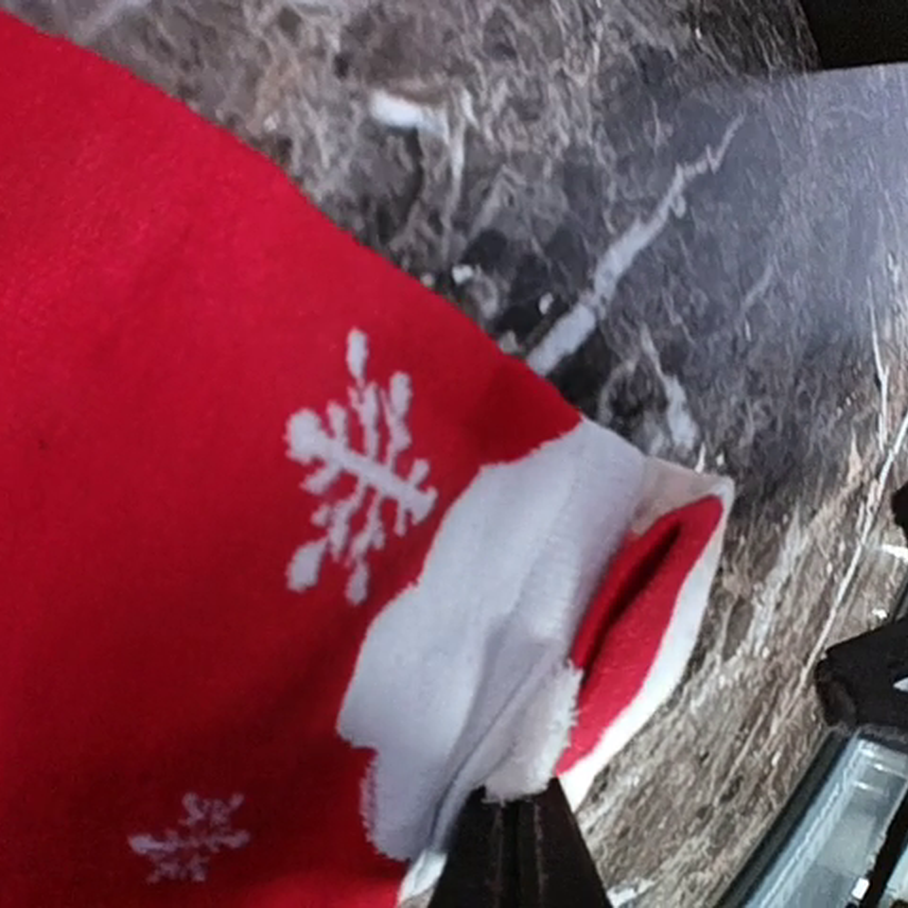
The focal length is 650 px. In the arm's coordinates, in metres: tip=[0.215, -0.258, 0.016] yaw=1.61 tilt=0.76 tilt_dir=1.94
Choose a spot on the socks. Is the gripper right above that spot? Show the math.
Socks: pixel (140, 473)
Spot straight below the gripper: (513, 793)
Error right in the image ≈ -0.044 m
Error up in the image ≈ 0.058 m
Image right, in the arm's axes = (cos(yaw), sin(yaw)) = (cos(1.61), sin(1.61)) = (-0.039, 0.999)
Image up, in the arm's axes = (-sin(yaw), cos(yaw)) = (-0.999, -0.039)
Move = error right · image right + error up · image up = -0.044 · (-0.039, 0.999) + 0.058 · (-0.999, -0.039) = (-0.056, -0.046) m
Goal = tip + move = (0.215, -0.258) + (-0.056, -0.046) = (0.159, -0.304) m
Distance to move = √((-0.056)² + (-0.046)²) = 0.072 m
Lined up (within 0.02 m)? 0.072 ≥ 0.02, so no
